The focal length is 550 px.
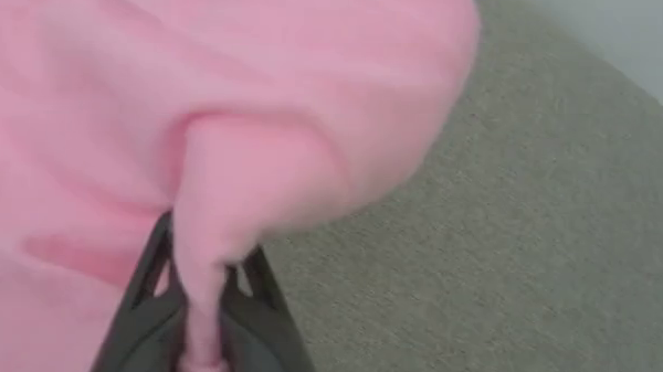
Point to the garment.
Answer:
(30, 124)

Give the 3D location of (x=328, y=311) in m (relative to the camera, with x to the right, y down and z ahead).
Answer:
(-0.002, 0.052, 0.233)

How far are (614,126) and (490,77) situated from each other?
9.6 centimetres

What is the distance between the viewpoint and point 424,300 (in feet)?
0.84

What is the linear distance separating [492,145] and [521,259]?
5.9 cm

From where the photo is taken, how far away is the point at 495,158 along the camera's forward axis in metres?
0.30

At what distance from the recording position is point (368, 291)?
244mm

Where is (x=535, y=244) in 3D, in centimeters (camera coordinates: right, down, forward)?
(9.8, 2.8, 30.0)

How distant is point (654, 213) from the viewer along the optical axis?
1.183 ft

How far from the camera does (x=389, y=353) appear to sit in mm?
242

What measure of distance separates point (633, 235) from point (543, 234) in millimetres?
71

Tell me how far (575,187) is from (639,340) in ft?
0.27

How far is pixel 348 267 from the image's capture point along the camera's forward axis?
0.24 meters

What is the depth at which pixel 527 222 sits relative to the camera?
302 mm

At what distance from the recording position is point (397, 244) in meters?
0.26
